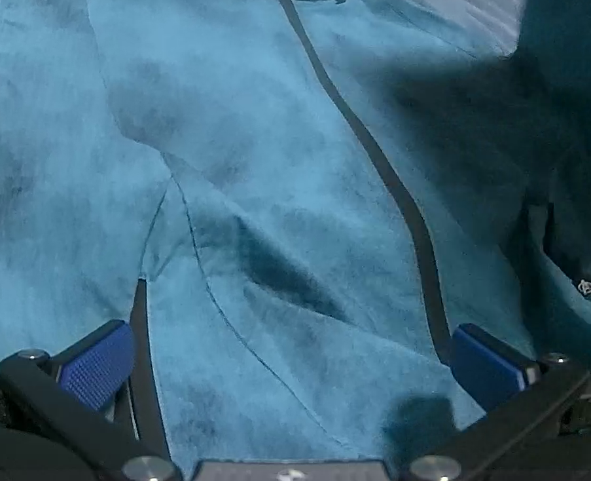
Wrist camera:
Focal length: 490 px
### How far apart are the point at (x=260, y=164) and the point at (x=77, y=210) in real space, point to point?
About 10.5cm.

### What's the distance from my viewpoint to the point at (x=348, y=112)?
About 33.0cm.

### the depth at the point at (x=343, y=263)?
About 22.8cm.

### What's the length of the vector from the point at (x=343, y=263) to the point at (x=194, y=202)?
About 7.4cm.

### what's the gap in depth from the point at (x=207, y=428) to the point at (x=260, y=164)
About 10.0cm.

